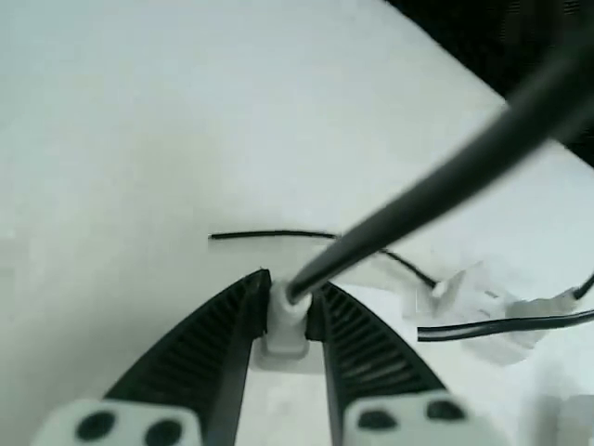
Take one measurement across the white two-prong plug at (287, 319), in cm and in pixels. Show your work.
True span ≈ 1.2 cm
Endpoints: (267, 317), (306, 322)
Span in pixels = √((306 - 267)² + (322 - 317)²) = 39 px
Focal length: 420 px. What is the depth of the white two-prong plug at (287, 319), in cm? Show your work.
Depth = focal length × true span / span in pixels = 420 × 1.2 / 39 = 12.9 cm
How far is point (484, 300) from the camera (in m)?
0.224
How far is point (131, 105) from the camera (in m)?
0.265
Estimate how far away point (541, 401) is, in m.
0.226
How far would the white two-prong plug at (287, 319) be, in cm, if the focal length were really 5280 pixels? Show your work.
Depth = focal length × true span / span in pixels = 5280 × 1.2 / 39 = 162.5 cm
